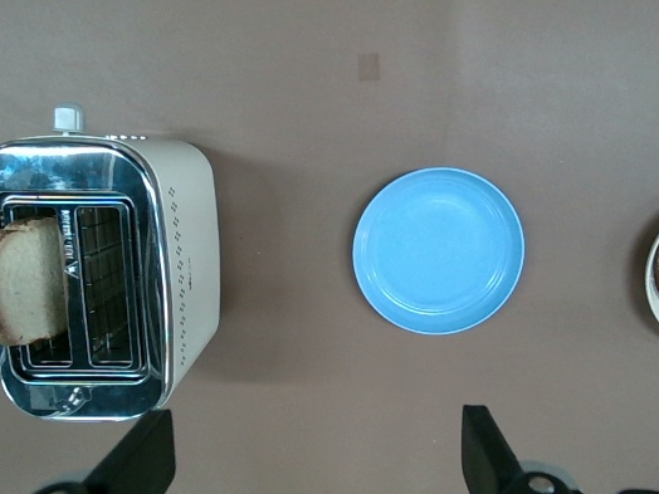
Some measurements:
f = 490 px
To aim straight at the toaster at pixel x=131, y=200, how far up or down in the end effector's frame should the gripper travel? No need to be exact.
69 millimetres up.
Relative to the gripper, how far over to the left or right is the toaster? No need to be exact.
168 millimetres to the left, roughly.
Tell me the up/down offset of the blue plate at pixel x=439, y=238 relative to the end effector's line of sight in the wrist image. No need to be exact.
I'd say 21 millimetres up.
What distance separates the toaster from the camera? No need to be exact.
The depth is 390 millimetres.
